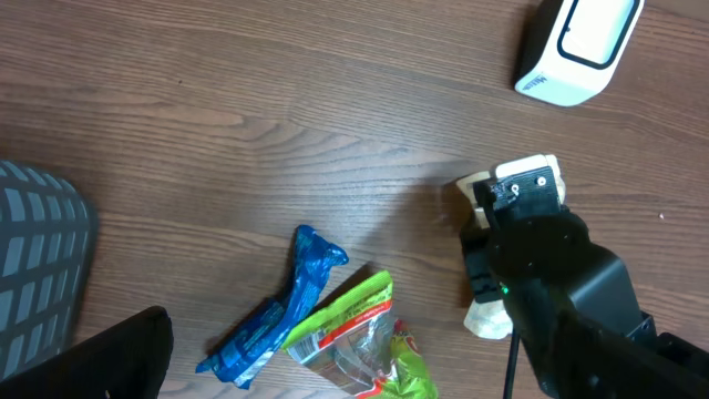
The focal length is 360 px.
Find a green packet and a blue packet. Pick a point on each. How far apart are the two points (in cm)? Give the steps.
Green packet: at (350, 343), depth: about 34.6 cm
Blue packet: at (239, 358), depth: about 34.3 cm
Gap across the image: about 10.7 cm
Depth gap = 34.6 - 34.3 = 0.3 cm
Total distance = sqrt(gap across the image^2 + depth gap^2) = sqrt(10.7^2 + 0.3^2) = 10.7 cm
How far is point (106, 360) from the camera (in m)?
0.072
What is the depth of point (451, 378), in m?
0.421
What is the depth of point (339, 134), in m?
0.406
